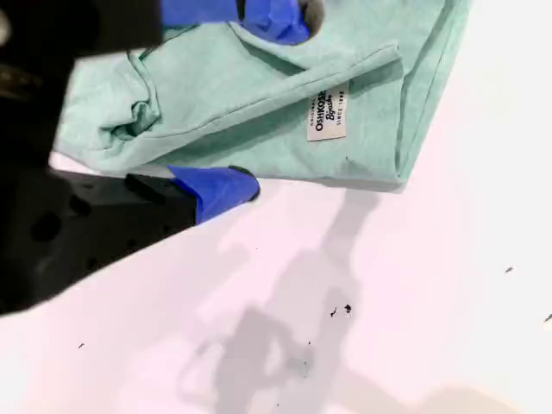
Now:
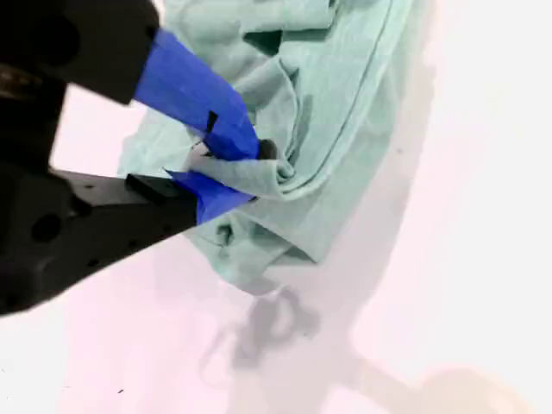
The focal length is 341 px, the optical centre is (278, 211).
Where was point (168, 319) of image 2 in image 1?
[116, 300]
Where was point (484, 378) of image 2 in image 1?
[382, 280]
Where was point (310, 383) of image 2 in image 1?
[241, 329]
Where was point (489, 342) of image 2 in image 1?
[384, 246]
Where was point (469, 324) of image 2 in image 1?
[368, 234]
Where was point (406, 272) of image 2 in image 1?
[317, 201]
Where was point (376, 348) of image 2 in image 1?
[295, 277]
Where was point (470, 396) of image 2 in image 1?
[373, 300]
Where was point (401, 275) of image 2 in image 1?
[313, 205]
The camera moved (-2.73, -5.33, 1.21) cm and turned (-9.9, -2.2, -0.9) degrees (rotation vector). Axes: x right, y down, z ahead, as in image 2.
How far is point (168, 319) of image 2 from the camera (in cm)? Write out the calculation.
In image 1: (116, 300)
Lens distortion: small
With the camera's turn undone = (116, 300) rotated by (9.9, 2.2, 0.9) degrees = (135, 236)
Shift in y = 236 - 319 = -83 px
Pixels from centre = 236 - 211 = 25 px
Depth = (focal length · move down - pixels from centre · move ahead) / shift = (341 · (-5.33) - 25 · 1.21) / (-83) = (-1817.53 - 30.25) / (-83) = -1847.78 / (-83) = 22.3 cm
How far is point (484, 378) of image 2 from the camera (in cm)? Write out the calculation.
In image 1: (382, 280)
Lens distortion: small
With the camera's turn undone = (382, 280) rotated by (9.9, 2.2, 0.9) degrees = (394, 222)
Shift in y = 222 - 378 = -156 px
Pixels from centre = 222 - 211 = 11 px
Depth = (focal length · move down - pixels from centre · move ahead) / shift = (341 · (-5.33) - 11 · 1.21) / (-156) = (-1817.53 - 13.31) / (-156) = -1830.84 / (-156) = 11.7 cm
